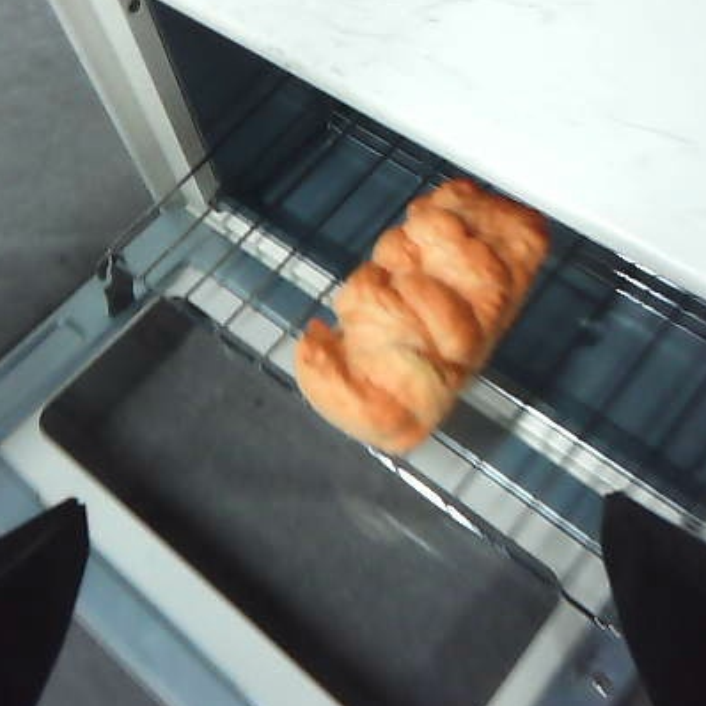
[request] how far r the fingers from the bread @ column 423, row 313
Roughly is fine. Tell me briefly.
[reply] The distance from the fingertips to the bread @ column 423, row 313 is 148 mm.
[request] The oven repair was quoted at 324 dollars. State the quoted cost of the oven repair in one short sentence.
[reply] The oven repair was quoted at 324 dollars.
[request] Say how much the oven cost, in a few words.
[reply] Can't tell from the photo.
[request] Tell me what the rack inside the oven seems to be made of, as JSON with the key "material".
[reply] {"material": "metal"}
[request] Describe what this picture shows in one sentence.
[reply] A golden-brown braided loaf of bread rests on the wire rack of an open oven, with two dark gripper fingers at the edges of the view.
